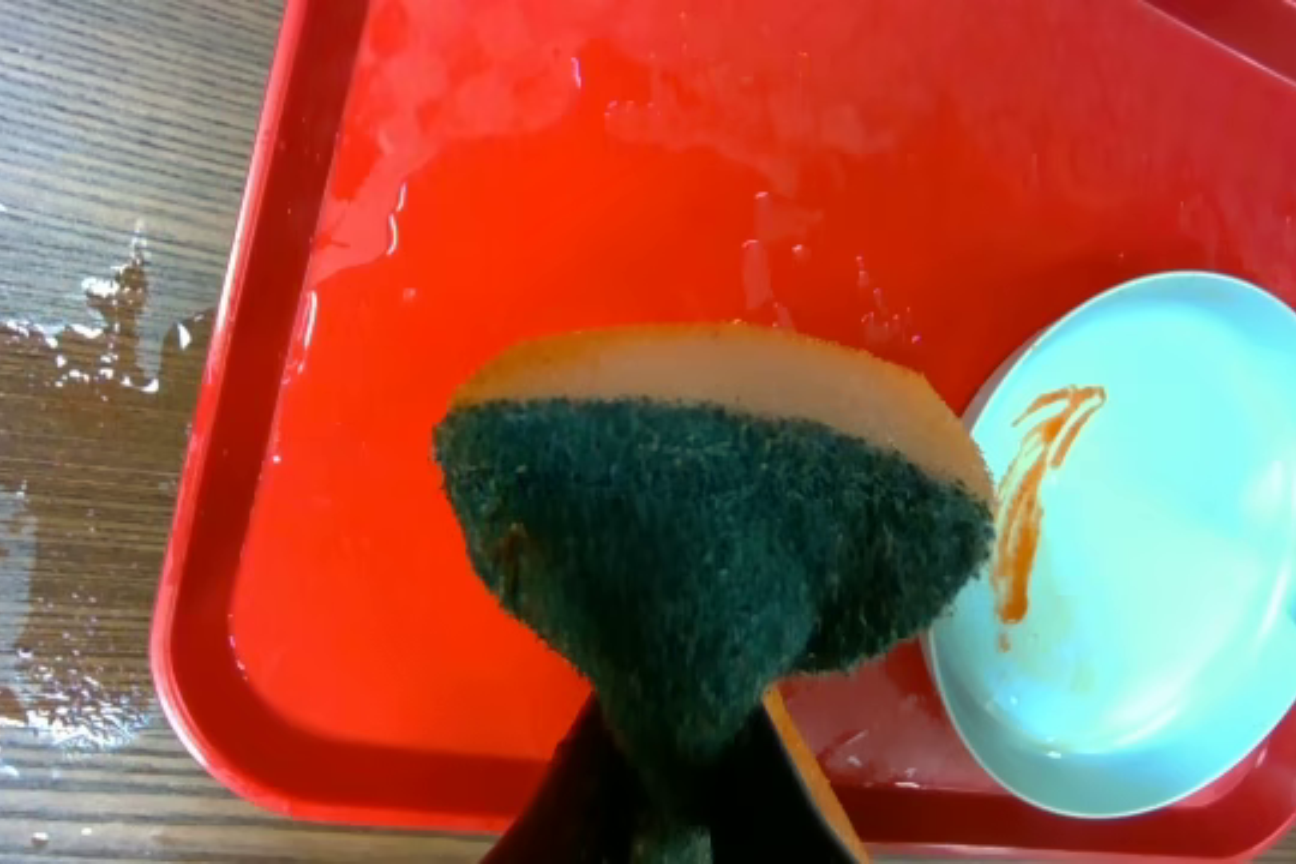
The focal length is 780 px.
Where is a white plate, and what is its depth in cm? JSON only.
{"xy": [1117, 697], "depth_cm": 28.6}
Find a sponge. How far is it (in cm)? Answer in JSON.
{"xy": [716, 478], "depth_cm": 7.3}
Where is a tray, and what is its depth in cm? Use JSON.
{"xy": [882, 171], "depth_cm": 23.1}
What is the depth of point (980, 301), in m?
0.246
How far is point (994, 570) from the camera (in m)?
0.258
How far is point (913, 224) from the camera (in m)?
0.236
